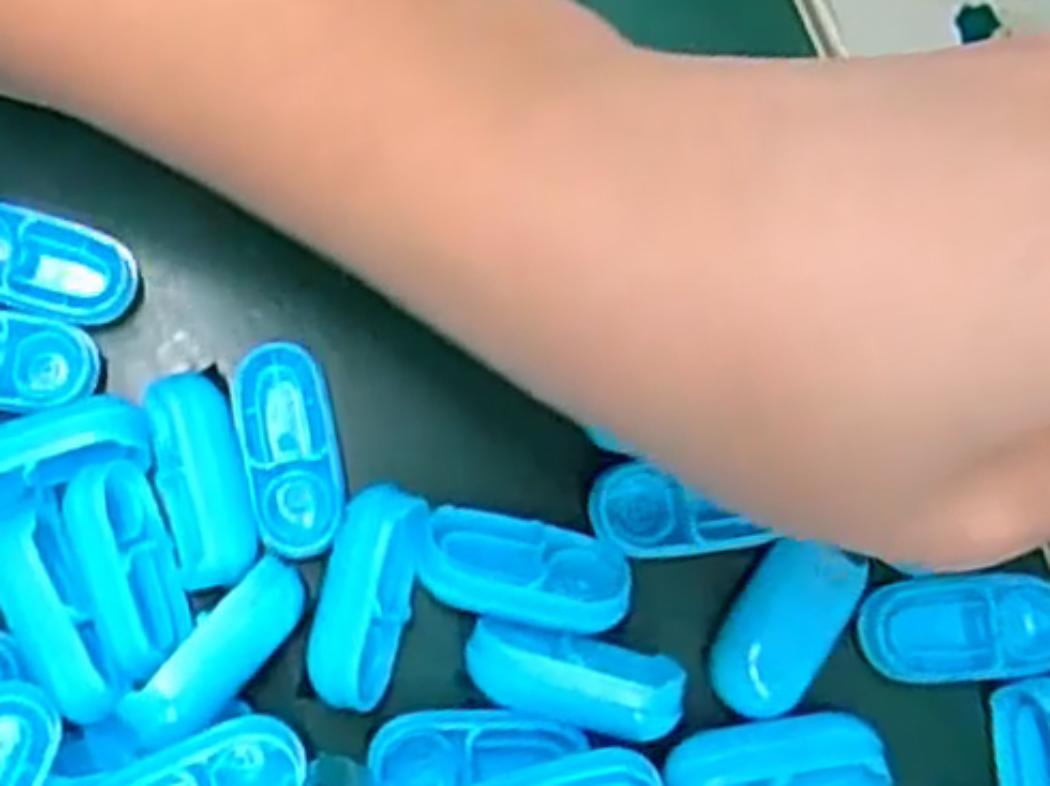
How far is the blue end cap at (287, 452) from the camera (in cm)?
22.4
